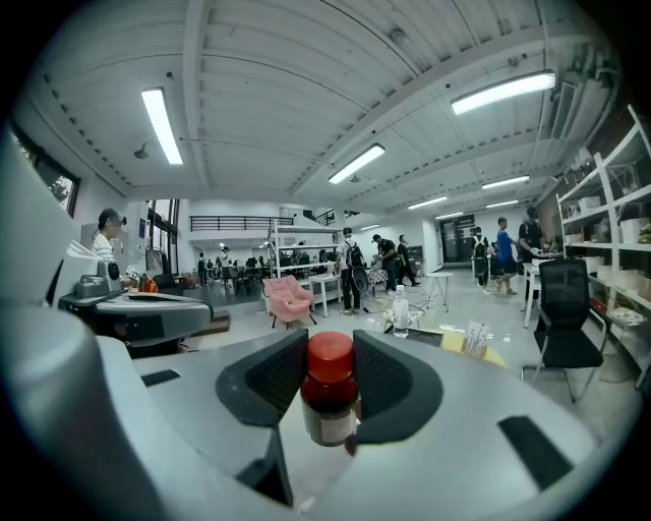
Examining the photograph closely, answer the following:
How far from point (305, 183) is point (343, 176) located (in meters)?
0.92

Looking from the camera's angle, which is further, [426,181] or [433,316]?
[426,181]

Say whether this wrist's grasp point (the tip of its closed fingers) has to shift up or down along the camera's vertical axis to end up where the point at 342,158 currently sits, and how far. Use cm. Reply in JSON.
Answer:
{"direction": "up", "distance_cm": 187.4}

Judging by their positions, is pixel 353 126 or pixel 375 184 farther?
pixel 375 184

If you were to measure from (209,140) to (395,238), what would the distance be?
599.4cm

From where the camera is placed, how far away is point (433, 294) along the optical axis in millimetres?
3272

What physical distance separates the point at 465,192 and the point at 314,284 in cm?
512.7

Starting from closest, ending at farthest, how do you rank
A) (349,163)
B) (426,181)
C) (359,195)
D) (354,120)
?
(354,120) → (349,163) → (426,181) → (359,195)

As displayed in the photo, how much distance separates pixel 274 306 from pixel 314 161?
2559 mm

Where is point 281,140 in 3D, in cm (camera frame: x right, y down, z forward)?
(-71.7, -178.0, 199.3)

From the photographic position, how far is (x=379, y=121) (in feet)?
4.89

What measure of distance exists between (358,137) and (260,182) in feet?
7.98

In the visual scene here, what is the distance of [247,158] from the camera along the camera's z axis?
2.27 meters

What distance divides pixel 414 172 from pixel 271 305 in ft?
13.50

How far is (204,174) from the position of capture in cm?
221.4

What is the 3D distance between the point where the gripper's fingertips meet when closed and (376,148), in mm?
2376

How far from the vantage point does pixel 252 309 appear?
3316 millimetres

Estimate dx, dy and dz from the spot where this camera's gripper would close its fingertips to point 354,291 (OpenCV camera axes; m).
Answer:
(0.544, 0.660, 2.872)

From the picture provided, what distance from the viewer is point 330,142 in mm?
2149

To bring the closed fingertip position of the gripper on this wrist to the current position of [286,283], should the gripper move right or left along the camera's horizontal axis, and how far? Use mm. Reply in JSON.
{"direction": "left", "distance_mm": 809}

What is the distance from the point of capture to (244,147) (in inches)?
77.70

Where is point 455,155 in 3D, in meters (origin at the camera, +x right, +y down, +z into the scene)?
(2.502, -1.976, 2.152)

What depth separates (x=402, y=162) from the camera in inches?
106.18

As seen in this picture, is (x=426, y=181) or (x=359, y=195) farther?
(x=359, y=195)

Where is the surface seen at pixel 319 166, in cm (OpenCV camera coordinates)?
(-14.1, -164.3, 257.6)

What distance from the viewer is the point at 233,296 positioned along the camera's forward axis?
3.86 m

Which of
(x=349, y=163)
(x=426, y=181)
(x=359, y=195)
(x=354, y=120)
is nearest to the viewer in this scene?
(x=354, y=120)
